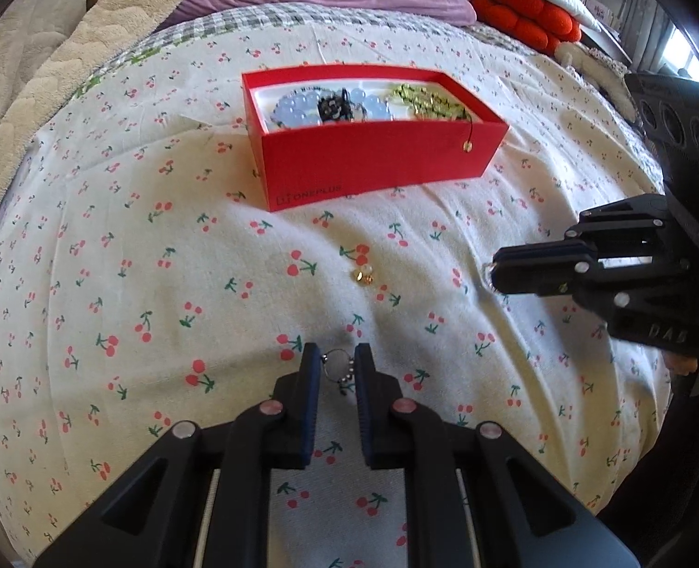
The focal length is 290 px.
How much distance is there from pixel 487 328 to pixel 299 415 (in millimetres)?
121

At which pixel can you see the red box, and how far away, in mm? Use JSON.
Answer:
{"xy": [375, 151], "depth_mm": 151}

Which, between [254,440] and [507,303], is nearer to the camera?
[254,440]

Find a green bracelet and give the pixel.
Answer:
(422, 98)

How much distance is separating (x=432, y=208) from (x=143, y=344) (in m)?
0.192

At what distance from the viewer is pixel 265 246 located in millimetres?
146

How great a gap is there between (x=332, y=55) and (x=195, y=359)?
1.183 feet

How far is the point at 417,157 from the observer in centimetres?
16.6

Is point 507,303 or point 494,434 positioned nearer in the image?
point 494,434

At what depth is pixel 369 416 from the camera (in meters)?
0.079

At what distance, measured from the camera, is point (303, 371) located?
98 mm

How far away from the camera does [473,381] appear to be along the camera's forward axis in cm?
13.7

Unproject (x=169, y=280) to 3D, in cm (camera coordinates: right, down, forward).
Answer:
(-9.8, -0.2, 13.3)

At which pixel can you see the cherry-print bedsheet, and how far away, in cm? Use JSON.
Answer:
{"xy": [162, 286], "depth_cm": 13.1}

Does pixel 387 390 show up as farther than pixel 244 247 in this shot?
No

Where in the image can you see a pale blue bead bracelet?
(296,112)

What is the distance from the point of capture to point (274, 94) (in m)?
0.161

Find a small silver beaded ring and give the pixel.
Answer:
(336, 365)

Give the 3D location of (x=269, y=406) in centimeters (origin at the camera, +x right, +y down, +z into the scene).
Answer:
(-2.4, 3.7, 7.8)

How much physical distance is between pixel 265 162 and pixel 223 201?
4.2 centimetres

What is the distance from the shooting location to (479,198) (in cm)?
19.5

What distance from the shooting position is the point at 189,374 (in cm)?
11.6

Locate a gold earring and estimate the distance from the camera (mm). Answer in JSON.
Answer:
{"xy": [364, 274], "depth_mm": 155}
